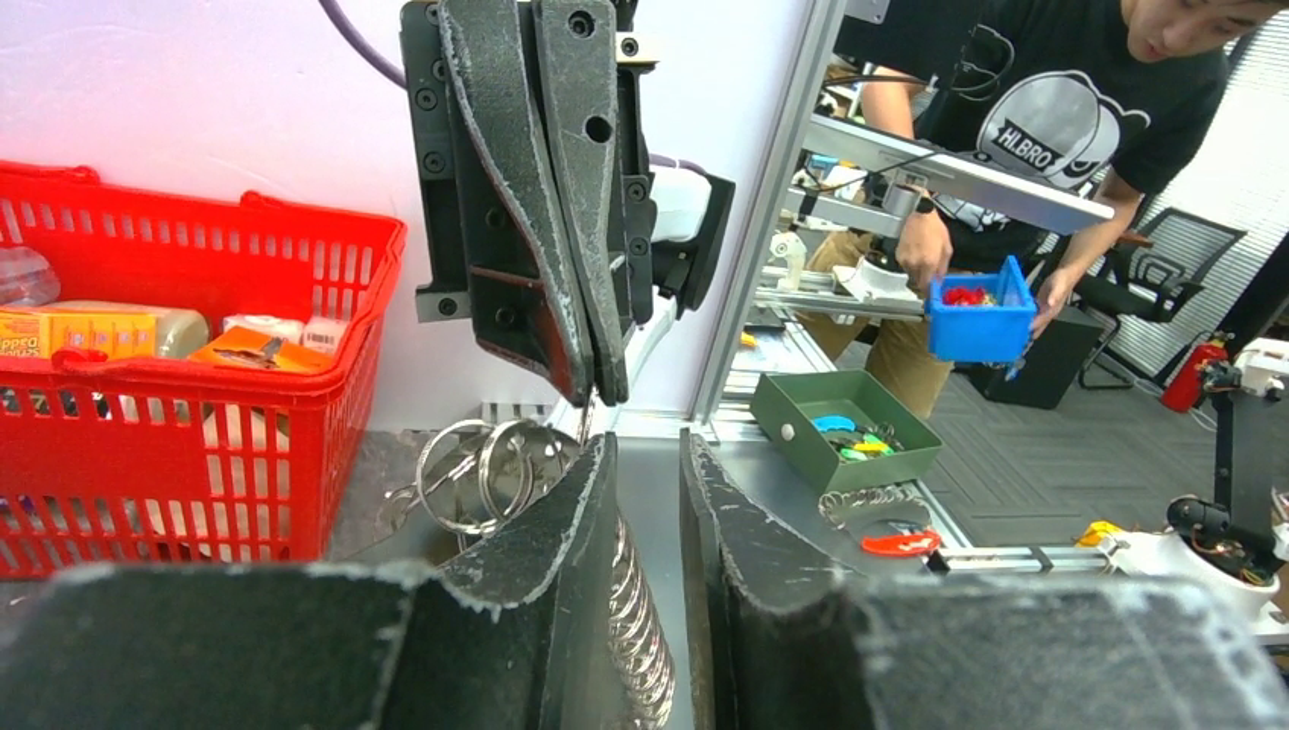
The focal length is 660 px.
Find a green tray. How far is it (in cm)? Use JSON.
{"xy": [791, 441], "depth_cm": 86.8}
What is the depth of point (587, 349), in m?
0.153
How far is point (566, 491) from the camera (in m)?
0.107
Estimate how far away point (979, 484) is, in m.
2.420
